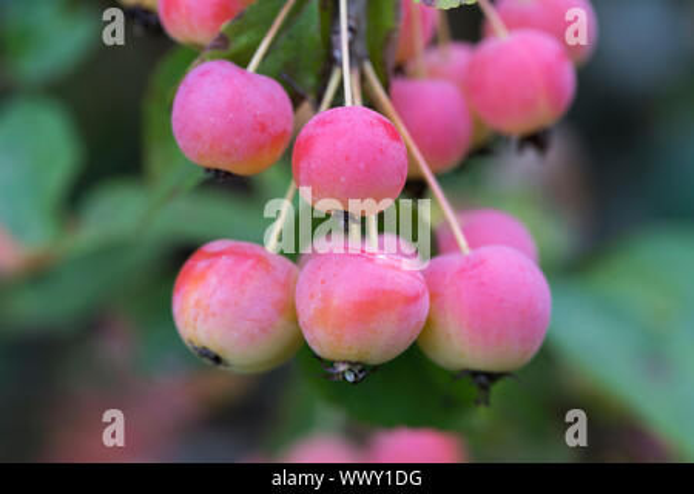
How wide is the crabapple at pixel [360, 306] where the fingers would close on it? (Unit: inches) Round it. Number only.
1
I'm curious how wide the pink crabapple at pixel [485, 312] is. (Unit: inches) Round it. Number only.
1
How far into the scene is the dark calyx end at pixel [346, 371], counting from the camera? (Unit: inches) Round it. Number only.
9
